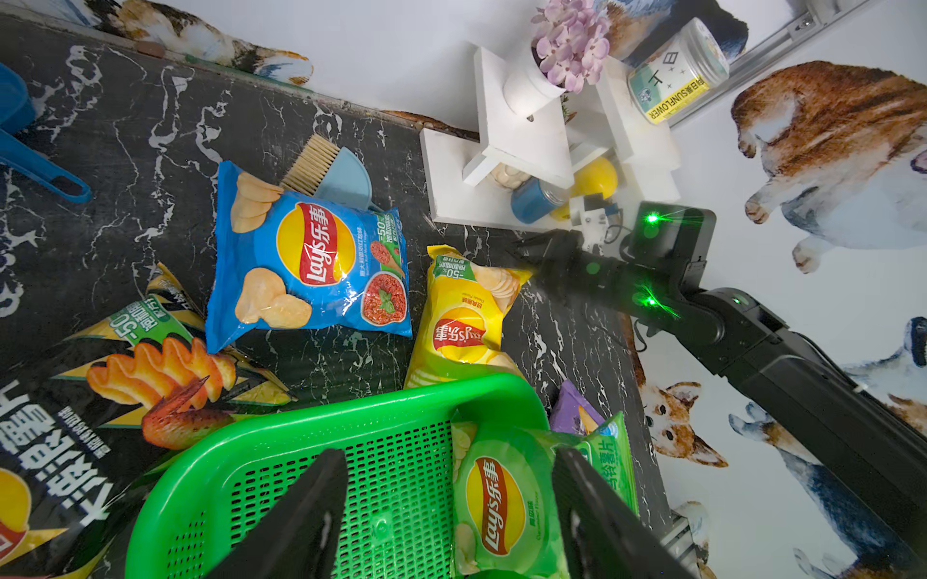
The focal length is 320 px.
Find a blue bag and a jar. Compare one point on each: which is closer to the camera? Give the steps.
Blue bag: pixel (333, 250), depth: about 33.0 cm
Jar: pixel (687, 67), depth: about 39.9 cm
Comparison: 33.0 < 39.9
Closer: blue bag
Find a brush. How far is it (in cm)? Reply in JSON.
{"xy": [326, 173], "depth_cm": 42.8}
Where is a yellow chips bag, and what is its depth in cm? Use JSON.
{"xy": [471, 292], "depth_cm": 41.1}
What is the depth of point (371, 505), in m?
0.35
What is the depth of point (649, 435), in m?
0.65
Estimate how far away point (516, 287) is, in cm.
44.3
